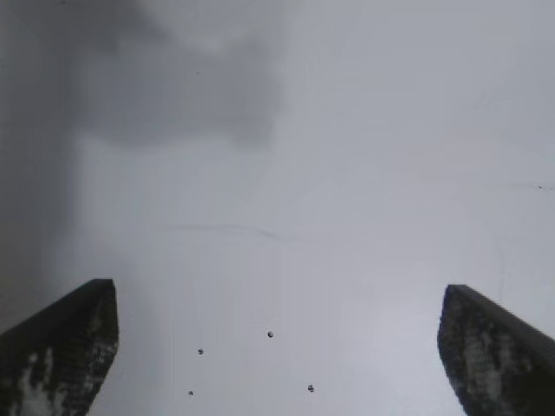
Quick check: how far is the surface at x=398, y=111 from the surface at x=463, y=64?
roughly 5 cm
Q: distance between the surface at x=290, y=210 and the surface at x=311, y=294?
roughly 6 cm
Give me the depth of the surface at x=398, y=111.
roughly 30 cm
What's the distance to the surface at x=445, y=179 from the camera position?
roughly 30 cm
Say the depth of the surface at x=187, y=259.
roughly 31 cm
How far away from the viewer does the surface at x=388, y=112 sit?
roughly 30 cm
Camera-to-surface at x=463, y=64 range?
roughly 30 cm
